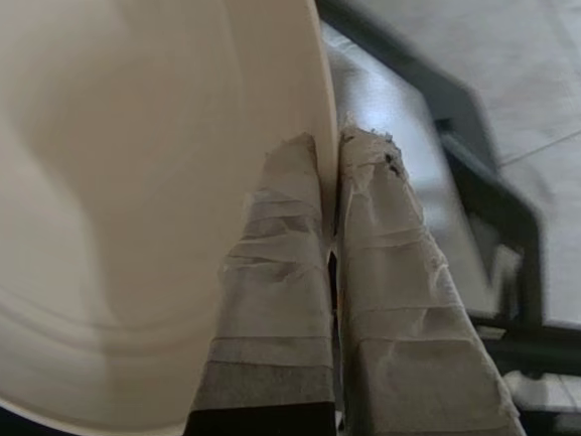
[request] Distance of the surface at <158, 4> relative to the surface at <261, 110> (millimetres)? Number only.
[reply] 40
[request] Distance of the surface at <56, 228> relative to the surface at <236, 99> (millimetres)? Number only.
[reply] 81
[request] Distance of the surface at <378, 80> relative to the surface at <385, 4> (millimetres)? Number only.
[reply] 236
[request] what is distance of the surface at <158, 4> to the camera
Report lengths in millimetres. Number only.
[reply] 165
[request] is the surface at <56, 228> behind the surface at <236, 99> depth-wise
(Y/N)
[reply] Y
